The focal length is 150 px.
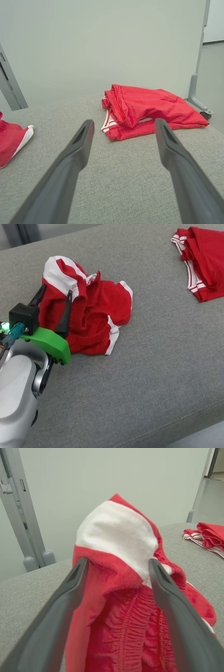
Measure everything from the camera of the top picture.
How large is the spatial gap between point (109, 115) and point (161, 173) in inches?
6.83

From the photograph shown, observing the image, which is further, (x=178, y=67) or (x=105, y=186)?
(x=178, y=67)

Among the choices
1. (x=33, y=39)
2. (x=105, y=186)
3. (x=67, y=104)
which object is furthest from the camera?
(x=33, y=39)

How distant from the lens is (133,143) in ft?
0.918

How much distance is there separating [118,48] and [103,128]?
0.542m

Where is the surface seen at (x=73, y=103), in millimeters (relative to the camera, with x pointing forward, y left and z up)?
(450, 111, 24)

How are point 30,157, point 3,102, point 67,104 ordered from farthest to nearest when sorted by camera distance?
point 3,102
point 67,104
point 30,157

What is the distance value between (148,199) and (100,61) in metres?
0.661

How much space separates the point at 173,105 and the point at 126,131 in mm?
125

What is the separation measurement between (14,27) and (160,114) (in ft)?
2.131

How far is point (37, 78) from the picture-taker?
709mm

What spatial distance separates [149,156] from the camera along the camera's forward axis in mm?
253

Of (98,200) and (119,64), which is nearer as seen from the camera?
(98,200)

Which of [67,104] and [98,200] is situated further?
[67,104]

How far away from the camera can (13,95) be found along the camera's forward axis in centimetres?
72.0

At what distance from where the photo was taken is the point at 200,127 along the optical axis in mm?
311

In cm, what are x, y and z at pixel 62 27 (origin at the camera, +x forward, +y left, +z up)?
(63.7, 20.4, 34.9)

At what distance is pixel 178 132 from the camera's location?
11.81 inches

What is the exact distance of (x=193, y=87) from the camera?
95.8 centimetres

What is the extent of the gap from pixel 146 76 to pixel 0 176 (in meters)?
0.764

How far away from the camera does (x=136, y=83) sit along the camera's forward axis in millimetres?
848

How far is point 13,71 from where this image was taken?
2.199ft

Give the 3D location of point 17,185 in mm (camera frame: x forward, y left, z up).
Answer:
(232, 140, -109)
